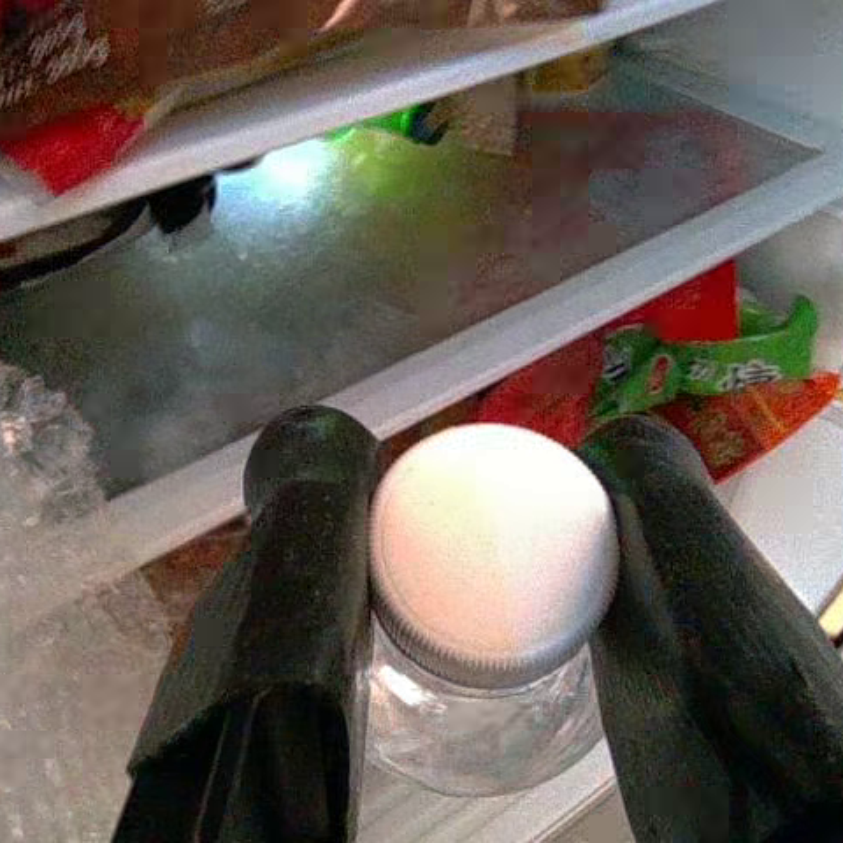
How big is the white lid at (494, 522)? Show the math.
Physical size ≈ 2.8 cm
Edges: (494, 425), (494, 687)
Size in the image = 687 − 425 = 262 px
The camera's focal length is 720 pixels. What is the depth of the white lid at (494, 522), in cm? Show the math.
Depth = focal length × physical size ÷ size in the image = 720 × 2.8 ÷ 262 = 7.7 cm
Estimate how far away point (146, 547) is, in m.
0.289
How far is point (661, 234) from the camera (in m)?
0.423
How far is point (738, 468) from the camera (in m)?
0.559
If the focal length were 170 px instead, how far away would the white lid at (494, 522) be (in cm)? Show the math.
Depth = focal length × physical size ÷ size in the image = 170 × 2.8 ÷ 262 = 1.8 cm
